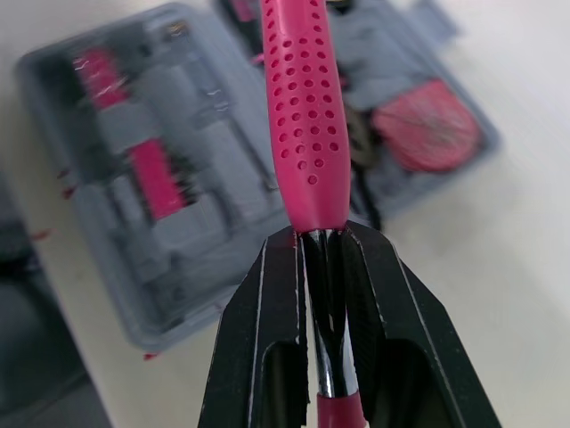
A string stretched from the point at x=372, y=111 to the point at x=346, y=212 would measure 0.149m.
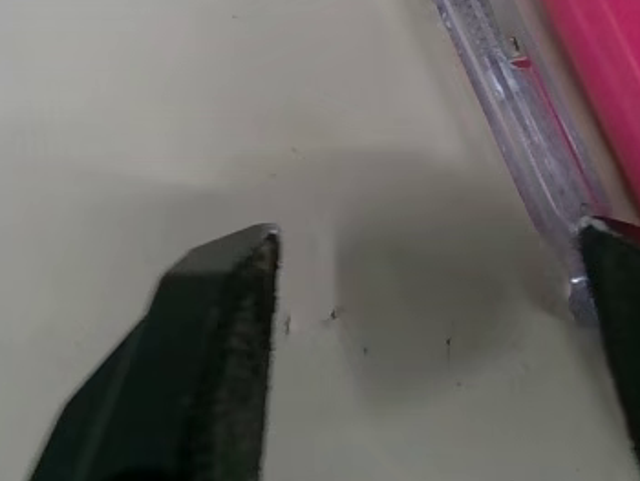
A string stretched from the point at x=637, y=96 to the point at x=236, y=313 would measure 0.070m.
